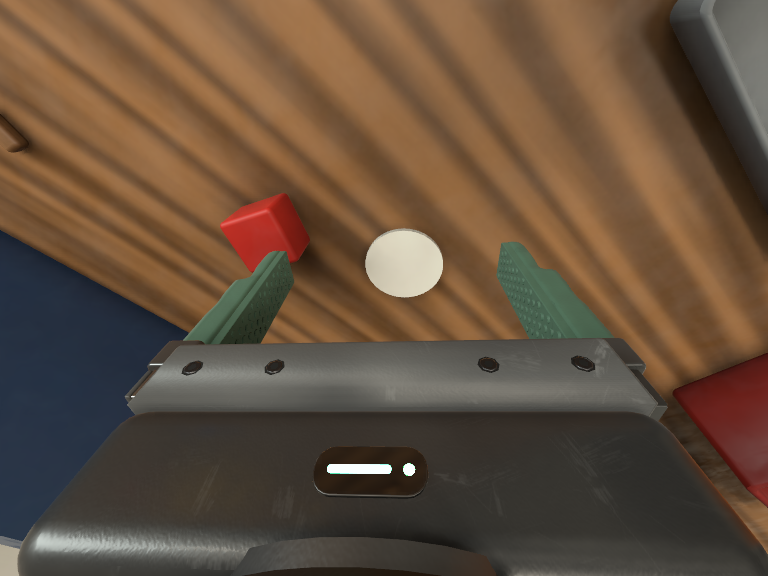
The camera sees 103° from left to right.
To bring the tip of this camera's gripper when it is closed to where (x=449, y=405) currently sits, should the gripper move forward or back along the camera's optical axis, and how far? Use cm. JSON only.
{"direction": "back", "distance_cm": 10.2}

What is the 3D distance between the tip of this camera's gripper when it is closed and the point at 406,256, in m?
0.185

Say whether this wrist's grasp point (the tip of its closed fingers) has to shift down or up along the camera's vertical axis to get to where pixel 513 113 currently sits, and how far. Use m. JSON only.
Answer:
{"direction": "up", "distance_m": 0.137}

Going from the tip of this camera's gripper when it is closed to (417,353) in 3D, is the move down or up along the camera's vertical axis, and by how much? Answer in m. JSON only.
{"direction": "down", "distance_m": 0.029}

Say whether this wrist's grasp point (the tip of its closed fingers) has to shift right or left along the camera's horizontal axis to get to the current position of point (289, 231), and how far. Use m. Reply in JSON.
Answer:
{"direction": "left", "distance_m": 0.099}

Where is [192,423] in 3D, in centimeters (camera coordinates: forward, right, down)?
(6.1, -3.8, 2.7)

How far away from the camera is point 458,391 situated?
0.064m

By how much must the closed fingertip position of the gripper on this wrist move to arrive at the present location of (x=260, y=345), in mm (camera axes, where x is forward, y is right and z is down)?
(-83, -37, 28)

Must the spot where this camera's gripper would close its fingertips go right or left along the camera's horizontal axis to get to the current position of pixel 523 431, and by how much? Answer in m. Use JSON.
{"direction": "right", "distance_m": 0.021}

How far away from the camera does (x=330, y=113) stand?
27.3 cm

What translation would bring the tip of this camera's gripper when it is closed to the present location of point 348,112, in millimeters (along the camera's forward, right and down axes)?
(109, -36, -144)

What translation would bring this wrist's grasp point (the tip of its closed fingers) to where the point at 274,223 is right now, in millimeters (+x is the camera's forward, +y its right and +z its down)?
(124, -108, -48)

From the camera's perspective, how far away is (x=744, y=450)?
0.355 meters

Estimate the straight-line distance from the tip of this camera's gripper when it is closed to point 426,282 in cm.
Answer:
20.6

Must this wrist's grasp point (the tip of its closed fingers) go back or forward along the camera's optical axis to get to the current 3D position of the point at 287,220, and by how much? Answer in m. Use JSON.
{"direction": "forward", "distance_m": 0.142}

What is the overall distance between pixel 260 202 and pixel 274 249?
54mm

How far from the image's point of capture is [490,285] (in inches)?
14.38

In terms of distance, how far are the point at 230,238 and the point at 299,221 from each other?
0.071 m

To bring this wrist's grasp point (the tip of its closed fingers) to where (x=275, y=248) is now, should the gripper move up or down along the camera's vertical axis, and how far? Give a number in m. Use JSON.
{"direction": "up", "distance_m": 0.026}
